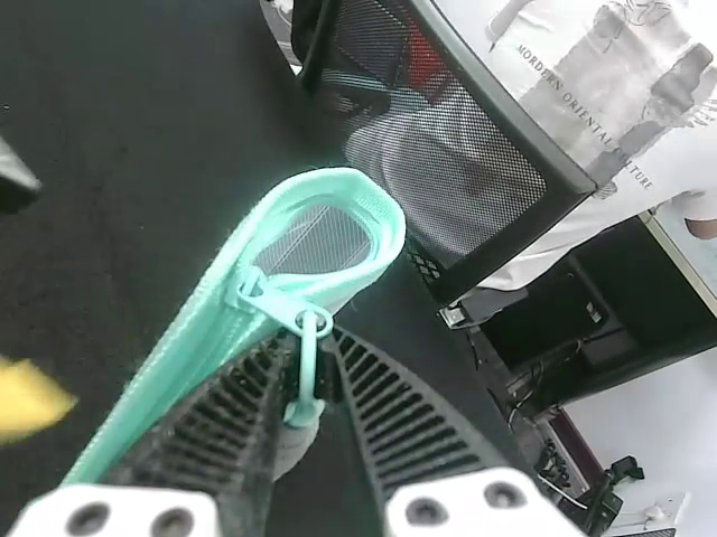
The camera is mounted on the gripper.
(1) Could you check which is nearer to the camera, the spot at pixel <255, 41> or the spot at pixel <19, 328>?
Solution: spot at pixel <19, 328>
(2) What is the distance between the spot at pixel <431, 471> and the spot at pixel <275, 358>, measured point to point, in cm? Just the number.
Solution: 4.6
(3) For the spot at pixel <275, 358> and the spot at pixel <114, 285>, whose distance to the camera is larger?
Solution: spot at pixel <114, 285>
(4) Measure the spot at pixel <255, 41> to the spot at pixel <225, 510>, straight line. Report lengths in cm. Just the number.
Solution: 59.2
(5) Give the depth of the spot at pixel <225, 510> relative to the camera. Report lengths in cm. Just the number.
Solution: 7.6
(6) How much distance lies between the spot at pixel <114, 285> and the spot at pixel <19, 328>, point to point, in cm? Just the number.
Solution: 6.1
